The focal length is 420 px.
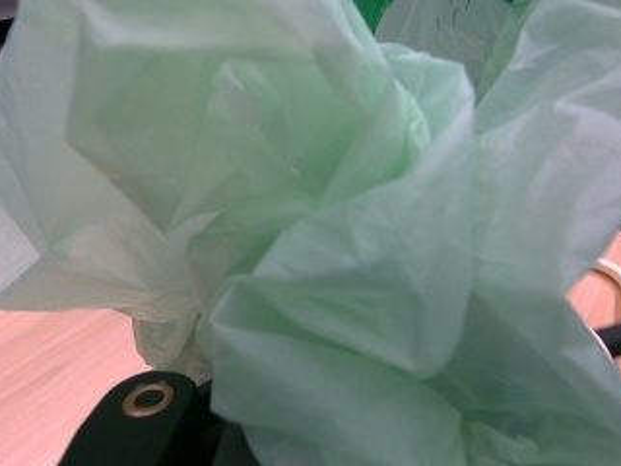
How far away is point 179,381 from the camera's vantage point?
6.8 centimetres

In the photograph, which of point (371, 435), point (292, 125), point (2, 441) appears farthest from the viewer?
point (2, 441)

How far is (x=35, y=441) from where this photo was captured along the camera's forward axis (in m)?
0.288

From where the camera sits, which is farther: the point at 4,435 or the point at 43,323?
the point at 43,323

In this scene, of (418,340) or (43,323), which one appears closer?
(418,340)

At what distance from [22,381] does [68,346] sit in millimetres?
34

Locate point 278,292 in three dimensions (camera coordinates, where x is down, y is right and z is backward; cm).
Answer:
(0.9, -0.5, -6.2)

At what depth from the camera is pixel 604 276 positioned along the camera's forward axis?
392 millimetres

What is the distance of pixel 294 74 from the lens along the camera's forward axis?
0.078 m

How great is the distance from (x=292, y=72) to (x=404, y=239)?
0.131 ft

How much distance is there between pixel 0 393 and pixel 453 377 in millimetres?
352

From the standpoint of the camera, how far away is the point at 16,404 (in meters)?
0.304

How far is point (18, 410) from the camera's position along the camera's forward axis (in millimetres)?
301

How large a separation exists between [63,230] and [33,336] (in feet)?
0.953

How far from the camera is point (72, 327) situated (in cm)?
34.5

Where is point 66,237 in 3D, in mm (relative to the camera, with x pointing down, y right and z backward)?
(1, -57, -104)

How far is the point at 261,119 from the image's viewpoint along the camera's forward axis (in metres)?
0.080

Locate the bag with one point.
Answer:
(344, 222)
